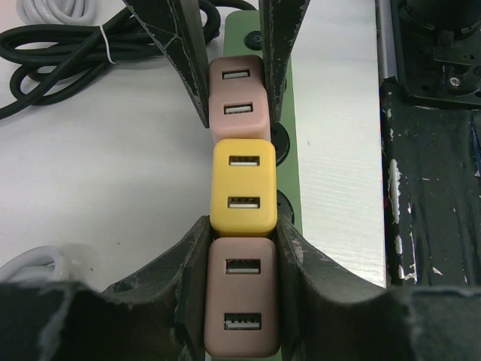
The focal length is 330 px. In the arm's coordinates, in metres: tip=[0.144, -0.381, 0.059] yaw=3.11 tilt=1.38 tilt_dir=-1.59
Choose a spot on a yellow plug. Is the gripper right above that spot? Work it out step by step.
Yellow plug: pixel (244, 162)
Spot straight below the gripper: (244, 222)
Error right in the image: about 0.001 m
Error up in the image: about 0.016 m
Image right, in the arm's axes = (cos(yaw), sin(yaw)) = (cos(3.11), sin(3.11)) = (-1.000, 0.032)
Image up, in the arm's axes = (-sin(yaw), cos(yaw)) = (-0.032, -1.000)
Move = error right * image right + error up * image up = 0.001 * (-1.000, 0.032) + 0.016 * (-0.032, -1.000) = (-0.002, -0.016) m
New position = tip + move = (0.144, -0.381) + (-0.002, -0.016) = (0.142, -0.397) m
Distance to move = sqrt((-0.002)^2 + (-0.016)^2) = 0.016 m
Lined up (within 0.02 m)? 0.016 < 0.02, so yes
